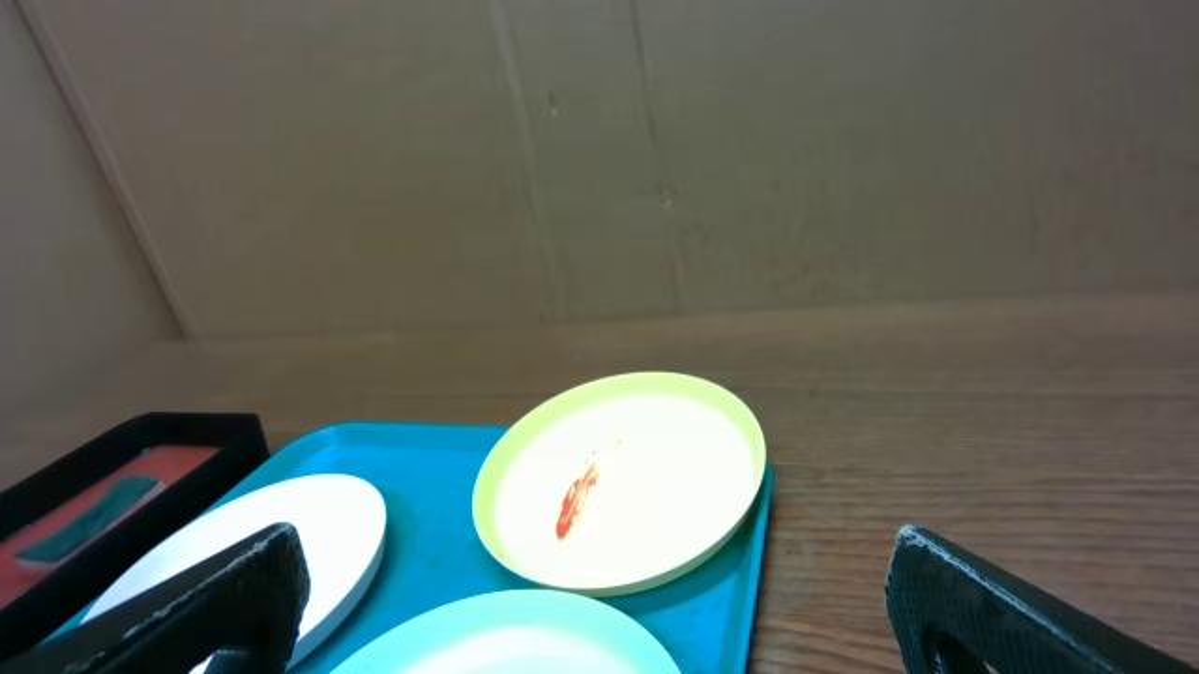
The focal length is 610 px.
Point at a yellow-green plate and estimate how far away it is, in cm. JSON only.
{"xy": [628, 476], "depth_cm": 39.8}
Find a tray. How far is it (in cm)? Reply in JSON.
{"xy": [405, 459], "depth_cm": 49.6}
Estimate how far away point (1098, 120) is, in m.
0.467
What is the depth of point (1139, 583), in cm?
26.9
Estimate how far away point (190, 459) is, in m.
0.561
